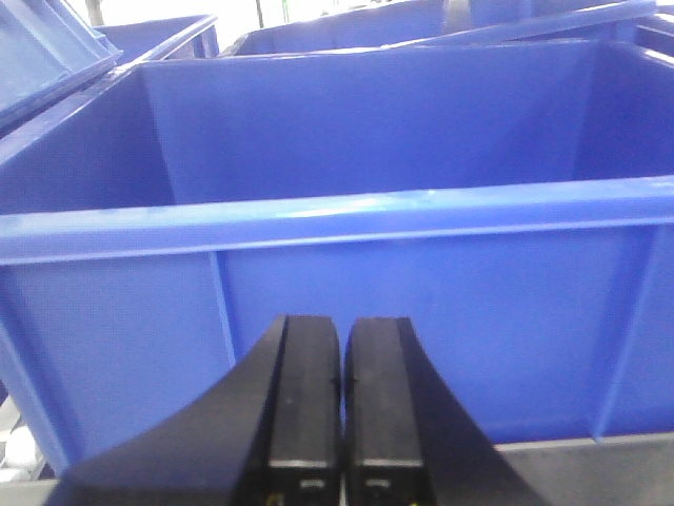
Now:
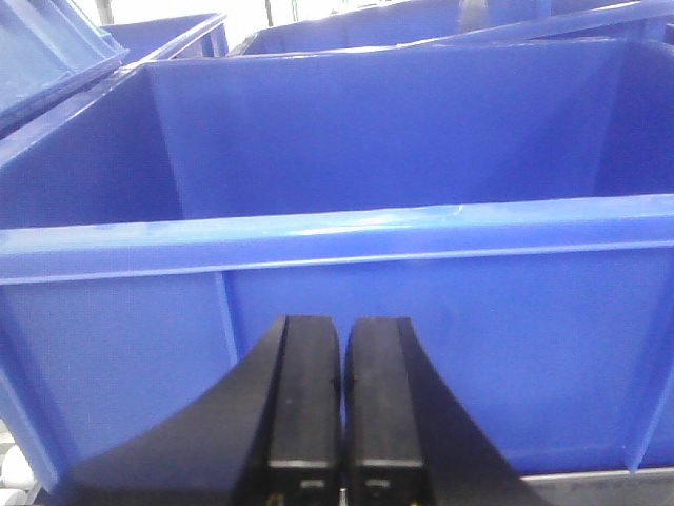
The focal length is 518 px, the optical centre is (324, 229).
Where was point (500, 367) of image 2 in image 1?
[479, 342]
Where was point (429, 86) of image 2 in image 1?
[415, 85]
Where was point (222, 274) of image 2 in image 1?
[216, 254]
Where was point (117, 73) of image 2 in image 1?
[112, 73]
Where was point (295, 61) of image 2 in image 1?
[285, 61]
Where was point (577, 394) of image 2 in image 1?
[552, 368]
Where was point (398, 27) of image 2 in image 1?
[387, 30]
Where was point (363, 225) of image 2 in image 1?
[348, 205]
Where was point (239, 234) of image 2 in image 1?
[233, 215]
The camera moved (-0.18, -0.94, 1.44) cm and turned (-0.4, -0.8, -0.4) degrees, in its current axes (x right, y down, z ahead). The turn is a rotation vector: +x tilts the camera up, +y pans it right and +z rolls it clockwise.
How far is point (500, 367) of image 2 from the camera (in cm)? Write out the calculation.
In image 1: (479, 342)
Lens distortion: small
With the camera's turn undone = (479, 342) rotated by (0.4, 0.8, 0.4) degrees = (486, 340)
Parallax in y = 340 - 367 = -27 px
Pixels from centre = 340 - 229 = 111 px
Depth = (focal length * move down - pixels from centre * move ahead) / parallax = (518 * (-0.94) - 111 * 1.44) / (-27) = (-486.92 - 159.84) / (-27) = -646.76 / (-27) = 24.0 cm
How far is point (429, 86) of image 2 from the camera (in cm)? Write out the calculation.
In image 1: (415, 85)
Lens distortion: small
With the camera's turn undone = (415, 85) rotated by (0.4, 0.8, 0.4) degrees = (424, 81)
Parallax in x = 424 - 429 = -5 px, too small to triangulate
Depth by eye ~ 48.9 cm
